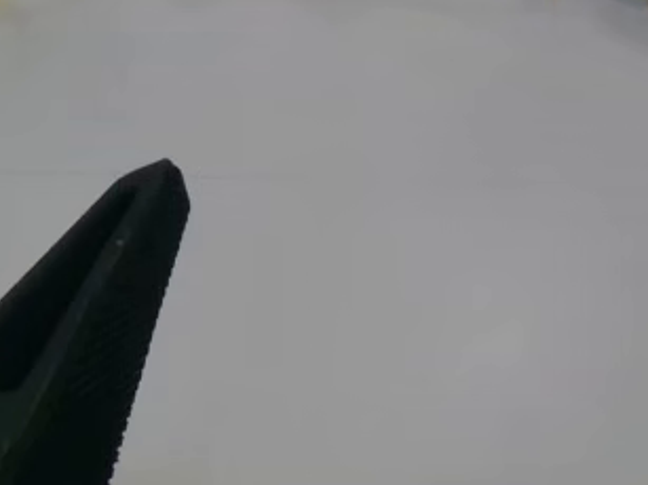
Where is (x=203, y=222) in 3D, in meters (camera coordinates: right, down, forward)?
(-0.053, -0.009, 0.319)

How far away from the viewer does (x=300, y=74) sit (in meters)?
0.40

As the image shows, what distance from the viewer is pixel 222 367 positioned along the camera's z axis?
0.27m

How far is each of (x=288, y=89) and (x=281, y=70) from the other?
2.0 centimetres

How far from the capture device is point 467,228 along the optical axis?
312 millimetres

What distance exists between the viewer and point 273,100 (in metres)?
0.38

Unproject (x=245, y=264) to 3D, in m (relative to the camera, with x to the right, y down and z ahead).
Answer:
(-0.032, 0.009, 0.301)

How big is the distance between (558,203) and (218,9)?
0.857 ft

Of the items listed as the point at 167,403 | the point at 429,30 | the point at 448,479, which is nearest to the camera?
the point at 448,479

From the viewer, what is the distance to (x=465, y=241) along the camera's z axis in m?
0.31

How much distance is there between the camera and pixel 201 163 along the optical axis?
347 mm

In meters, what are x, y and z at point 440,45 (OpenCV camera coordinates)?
(0.074, -0.124, 0.422)

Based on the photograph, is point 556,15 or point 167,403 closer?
point 167,403

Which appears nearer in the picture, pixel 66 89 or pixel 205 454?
pixel 205 454

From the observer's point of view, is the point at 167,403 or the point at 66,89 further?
the point at 66,89

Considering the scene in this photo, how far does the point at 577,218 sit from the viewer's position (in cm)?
31.6

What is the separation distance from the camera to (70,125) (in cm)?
37.0

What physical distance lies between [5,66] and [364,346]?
10.98 inches

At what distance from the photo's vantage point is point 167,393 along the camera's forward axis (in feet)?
0.85

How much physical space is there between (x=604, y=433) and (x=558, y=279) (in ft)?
0.24

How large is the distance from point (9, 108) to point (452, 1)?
0.28 m

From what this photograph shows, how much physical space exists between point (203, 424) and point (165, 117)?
0.18 meters

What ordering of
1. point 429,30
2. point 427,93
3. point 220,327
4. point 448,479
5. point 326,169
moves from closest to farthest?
point 448,479
point 220,327
point 326,169
point 427,93
point 429,30
